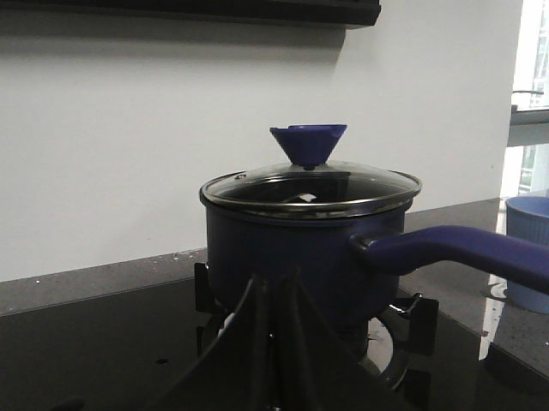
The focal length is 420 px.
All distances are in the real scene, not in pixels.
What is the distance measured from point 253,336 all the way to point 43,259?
50.1cm

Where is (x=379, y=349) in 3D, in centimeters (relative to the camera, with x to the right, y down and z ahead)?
(8.5, 13.1, 34.6)

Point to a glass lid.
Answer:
[309, 183]

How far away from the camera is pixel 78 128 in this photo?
49.1 centimetres

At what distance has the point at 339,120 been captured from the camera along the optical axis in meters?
0.648

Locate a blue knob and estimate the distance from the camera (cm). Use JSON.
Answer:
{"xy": [307, 141], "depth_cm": 30.7}

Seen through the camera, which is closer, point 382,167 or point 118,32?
point 118,32

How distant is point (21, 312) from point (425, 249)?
0.393 m

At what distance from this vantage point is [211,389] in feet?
0.213

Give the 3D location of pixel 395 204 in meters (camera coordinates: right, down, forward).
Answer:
(0.080, 0.010, 0.280)

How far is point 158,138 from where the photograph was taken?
53.3 cm

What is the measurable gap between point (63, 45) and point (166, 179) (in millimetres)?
190

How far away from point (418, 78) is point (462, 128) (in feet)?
0.485

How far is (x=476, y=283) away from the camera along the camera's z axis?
498 mm

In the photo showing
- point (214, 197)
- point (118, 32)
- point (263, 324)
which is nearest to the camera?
point (263, 324)

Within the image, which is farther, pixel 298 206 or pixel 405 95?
pixel 405 95

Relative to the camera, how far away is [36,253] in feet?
1.630

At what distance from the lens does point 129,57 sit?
0.500 meters

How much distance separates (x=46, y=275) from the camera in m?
0.504

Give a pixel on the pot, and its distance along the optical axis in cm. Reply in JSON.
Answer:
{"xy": [283, 247], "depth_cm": 27.0}
